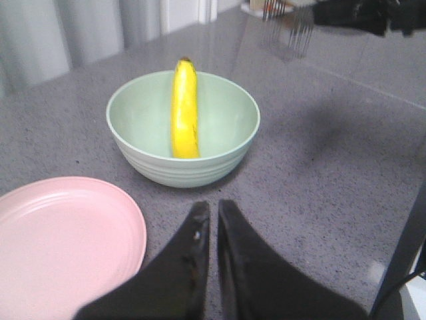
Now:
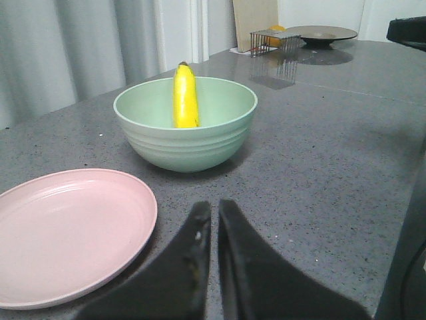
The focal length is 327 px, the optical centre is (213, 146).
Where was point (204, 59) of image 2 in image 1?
[212, 16]
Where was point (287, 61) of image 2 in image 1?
[301, 32]
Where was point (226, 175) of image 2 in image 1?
[220, 190]
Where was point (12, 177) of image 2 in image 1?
[1, 171]
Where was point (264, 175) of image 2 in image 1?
[258, 193]
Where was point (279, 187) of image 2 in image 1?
[271, 211]
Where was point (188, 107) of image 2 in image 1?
[188, 112]
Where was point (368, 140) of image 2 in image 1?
[369, 156]
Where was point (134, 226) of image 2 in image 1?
[123, 251]
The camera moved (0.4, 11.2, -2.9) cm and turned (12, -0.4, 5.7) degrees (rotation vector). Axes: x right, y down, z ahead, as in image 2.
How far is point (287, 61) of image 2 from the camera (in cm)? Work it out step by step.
Same point in image 1: (301, 32)
Lens distortion: small
Corrected for the turn = (301, 32) rotated by (-12, 0.4, -5.7) degrees = (291, 97)
Shift in y = 97 − 61 = 36 px
Pixels from centre = 97 − 146 = -49 px
Depth = (focal length × move down − pixels from centre × move ahead) / shift = (327 × 11.2 − (-49) × (-2.9)) / 36 = (3662.4 − 142.1) / 36 = 3520.3 / 36 = 97.8 cm
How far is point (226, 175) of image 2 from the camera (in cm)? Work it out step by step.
Same point in image 1: (220, 190)
Lens distortion: small
Corrected for the turn = (220, 190) rotated by (-12, 0.4, -5.7) degrees = (231, 262)
Shift in y = 262 − 175 = 87 px
Pixels from centre = 262 − 146 = 116 px
Depth = (focal length × move down − pixels from centre × move ahead) / shift = (327 × 11.2 − 116 × (-2.9)) / 87 = (3662.4 − (-336.4)) / 87 = 3998.8 / 87 = 46.0 cm
